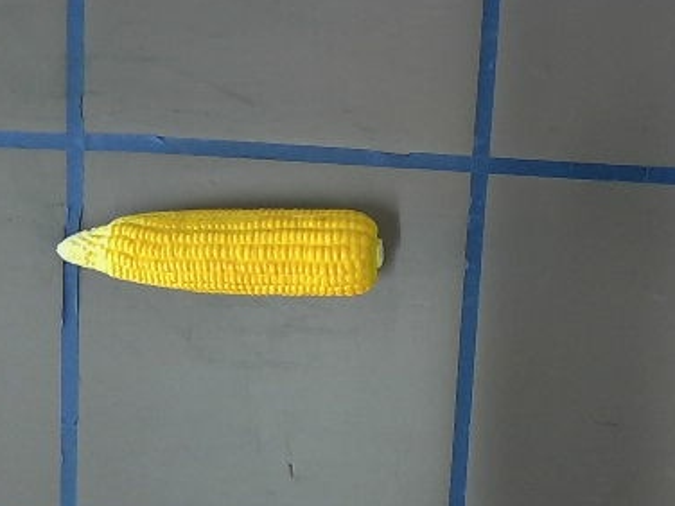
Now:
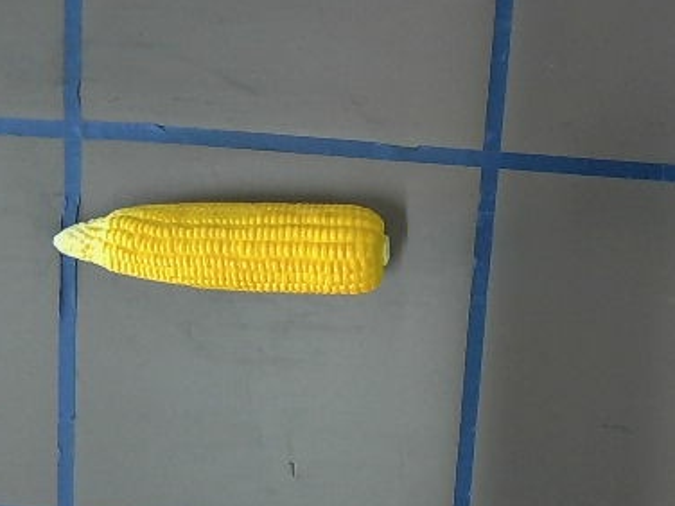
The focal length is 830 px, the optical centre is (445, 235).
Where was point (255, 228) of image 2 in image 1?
[253, 233]
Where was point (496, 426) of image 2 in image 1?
[489, 424]
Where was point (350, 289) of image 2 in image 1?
[346, 291]
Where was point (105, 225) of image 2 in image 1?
[107, 232]
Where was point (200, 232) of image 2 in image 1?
[199, 237]
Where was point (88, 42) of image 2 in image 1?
[90, 56]
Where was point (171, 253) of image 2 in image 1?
[171, 259]
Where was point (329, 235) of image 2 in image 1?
[324, 238]
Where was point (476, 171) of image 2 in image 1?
[466, 176]
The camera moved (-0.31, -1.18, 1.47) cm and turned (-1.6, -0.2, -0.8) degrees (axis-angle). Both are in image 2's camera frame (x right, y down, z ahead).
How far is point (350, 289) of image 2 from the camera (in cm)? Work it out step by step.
In image 1: (346, 291)
Lens distortion: small
Without the rotation = (346, 291) rotated by (1.6, 0.2, 0.8) degrees = (348, 266)
Disparity in y = 266 - 289 = -23 px
Pixels from centre = 266 - 235 = 31 px
Depth = (focal length * move down - pixels from centre * move ahead) / disparity = (830 * (-1.18) - 31 * 1.47) / (-23) = (-979.4 - 45.57) / (-23) = -1024.97 / (-23) = 44.6 cm
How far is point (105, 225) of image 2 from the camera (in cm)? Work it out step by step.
In image 1: (107, 232)
Lens distortion: small
Without the rotation = (107, 232) rotated by (1.6, 0.2, 0.8) degrees = (110, 204)
Disparity in y = 204 - 225 = -21 px
Pixels from centre = 204 - 235 = -31 px
Depth = (focal length * move down - pixels from centre * move ahead) / disparity = (830 * (-1.18) - (-31) * 1.47) / (-21) = (-979.4 - (-45.57)) / (-21) = -933.83 / (-21) = 44.5 cm
